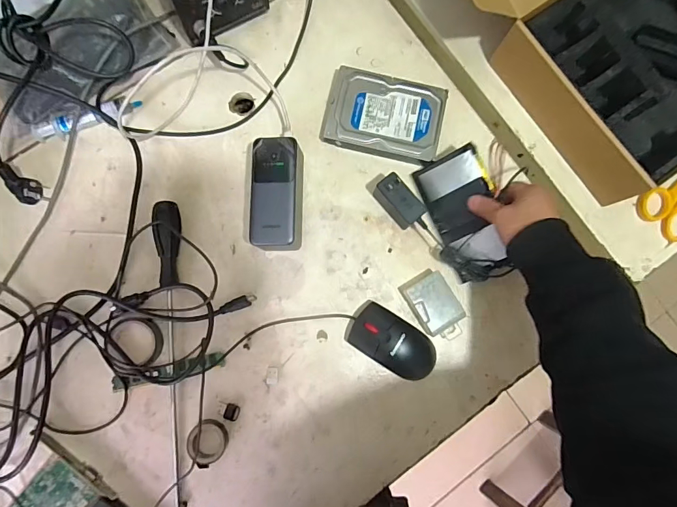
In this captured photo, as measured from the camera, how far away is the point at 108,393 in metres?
0.49

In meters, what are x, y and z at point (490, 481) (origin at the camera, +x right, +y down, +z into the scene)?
(0.449, 0.672, 1.226)

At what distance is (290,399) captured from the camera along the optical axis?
50.1 cm

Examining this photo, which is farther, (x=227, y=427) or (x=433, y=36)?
(x=433, y=36)

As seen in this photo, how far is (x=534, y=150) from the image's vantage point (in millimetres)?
558

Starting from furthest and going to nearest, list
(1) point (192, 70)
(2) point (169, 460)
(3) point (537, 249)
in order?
1. (1) point (192, 70)
2. (2) point (169, 460)
3. (3) point (537, 249)

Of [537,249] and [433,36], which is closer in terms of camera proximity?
[537,249]

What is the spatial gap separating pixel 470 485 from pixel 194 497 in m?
1.03

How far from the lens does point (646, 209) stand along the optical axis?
1.823ft

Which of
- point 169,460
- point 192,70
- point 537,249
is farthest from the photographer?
point 192,70

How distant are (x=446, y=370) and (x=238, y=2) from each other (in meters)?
0.52

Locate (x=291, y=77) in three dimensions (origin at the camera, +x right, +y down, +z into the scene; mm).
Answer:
(-61, -230, 542)

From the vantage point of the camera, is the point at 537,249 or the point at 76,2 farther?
the point at 76,2

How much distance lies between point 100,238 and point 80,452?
0.25 m

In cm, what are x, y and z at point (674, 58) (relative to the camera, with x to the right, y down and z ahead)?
(44.4, -25.8, 54.9)

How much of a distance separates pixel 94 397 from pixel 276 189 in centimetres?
32.4

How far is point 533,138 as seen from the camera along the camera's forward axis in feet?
1.83

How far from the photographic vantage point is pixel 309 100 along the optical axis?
0.54 m

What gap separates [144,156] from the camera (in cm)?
51.4

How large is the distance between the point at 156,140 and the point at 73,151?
0.336 ft

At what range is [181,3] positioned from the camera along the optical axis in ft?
1.56

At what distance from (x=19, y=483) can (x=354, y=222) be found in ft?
1.59

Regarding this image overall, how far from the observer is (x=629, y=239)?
1.834ft
